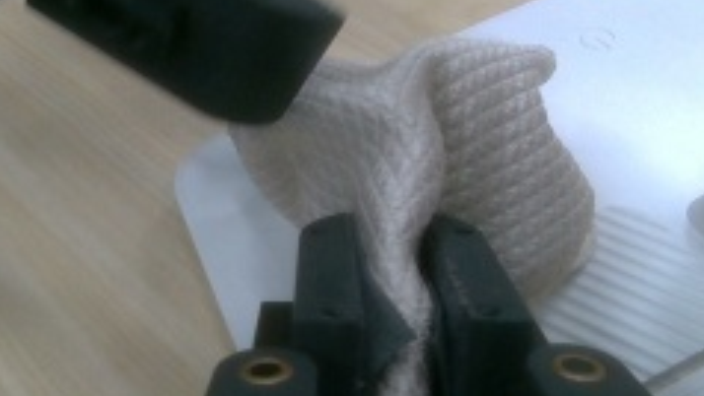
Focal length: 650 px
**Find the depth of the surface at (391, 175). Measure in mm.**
92

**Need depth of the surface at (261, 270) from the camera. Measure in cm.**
15.5

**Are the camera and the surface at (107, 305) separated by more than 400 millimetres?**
no

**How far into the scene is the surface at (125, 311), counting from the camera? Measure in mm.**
169

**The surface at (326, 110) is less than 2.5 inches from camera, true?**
no

